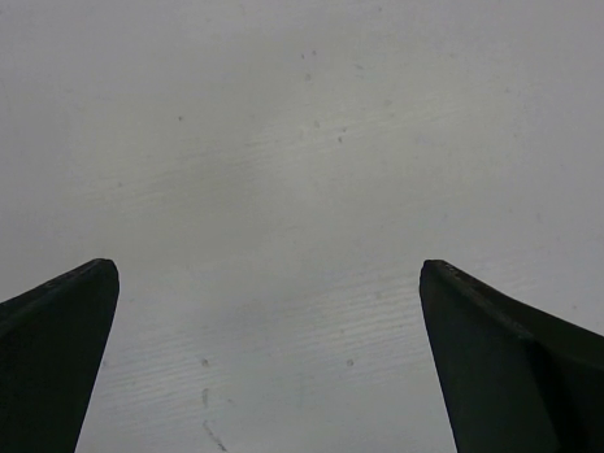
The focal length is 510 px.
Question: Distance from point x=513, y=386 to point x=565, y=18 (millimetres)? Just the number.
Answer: 337

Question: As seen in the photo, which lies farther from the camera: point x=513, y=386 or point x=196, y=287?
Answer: point x=196, y=287

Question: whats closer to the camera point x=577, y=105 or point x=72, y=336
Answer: point x=72, y=336

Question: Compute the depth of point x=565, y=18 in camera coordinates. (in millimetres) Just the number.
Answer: 345

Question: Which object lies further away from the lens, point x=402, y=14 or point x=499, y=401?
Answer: point x=402, y=14

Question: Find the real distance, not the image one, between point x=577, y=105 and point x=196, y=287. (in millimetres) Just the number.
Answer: 283

